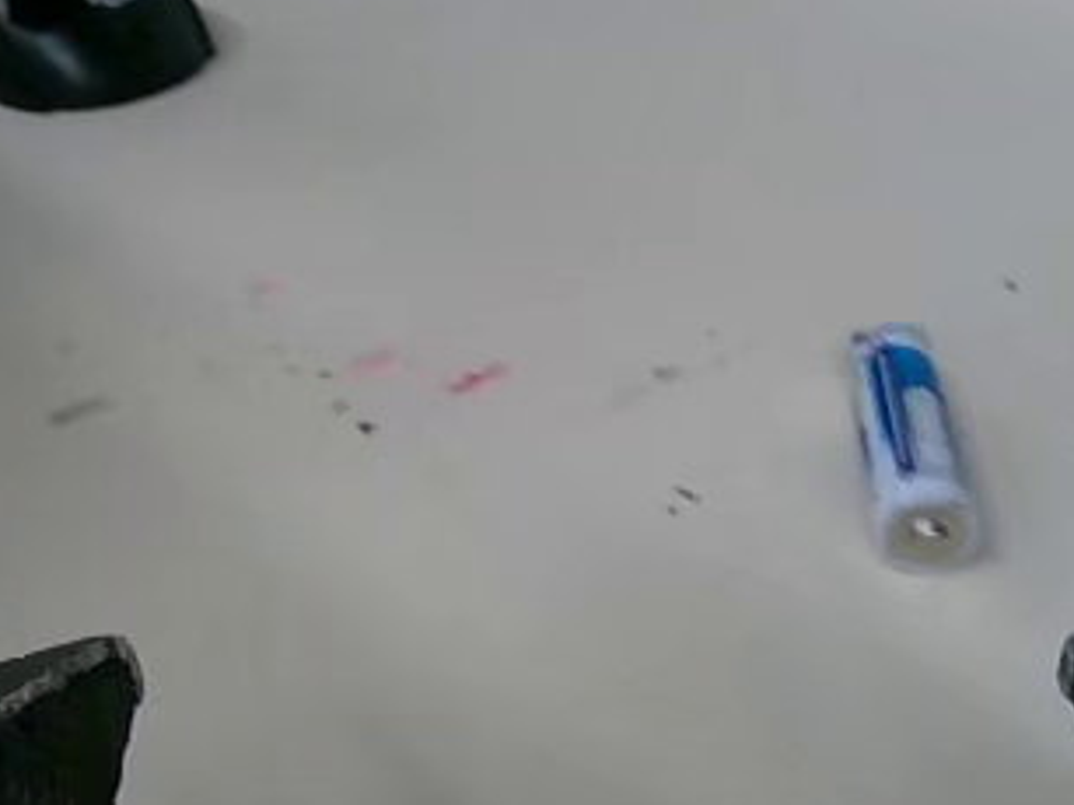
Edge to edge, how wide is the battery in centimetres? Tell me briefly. I'd put it at 1.2 cm.
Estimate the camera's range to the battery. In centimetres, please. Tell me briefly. Roughly 19.2 cm.
